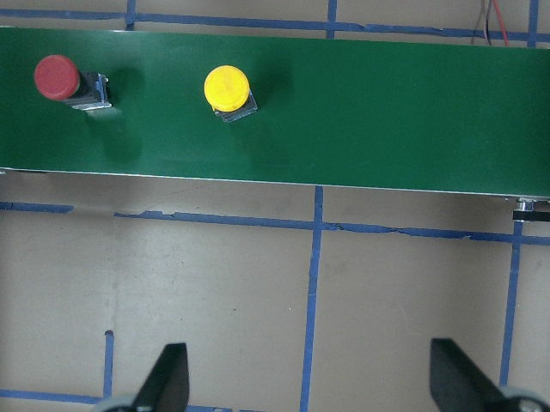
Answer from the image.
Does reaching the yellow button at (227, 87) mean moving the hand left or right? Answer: left
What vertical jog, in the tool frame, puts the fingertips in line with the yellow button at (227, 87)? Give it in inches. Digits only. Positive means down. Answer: -5.7
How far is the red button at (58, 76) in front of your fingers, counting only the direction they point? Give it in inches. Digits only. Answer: 8.0
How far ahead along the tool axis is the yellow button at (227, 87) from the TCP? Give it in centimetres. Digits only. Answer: 20.4
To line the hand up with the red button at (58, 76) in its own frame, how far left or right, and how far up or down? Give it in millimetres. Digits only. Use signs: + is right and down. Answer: (-205, -154)
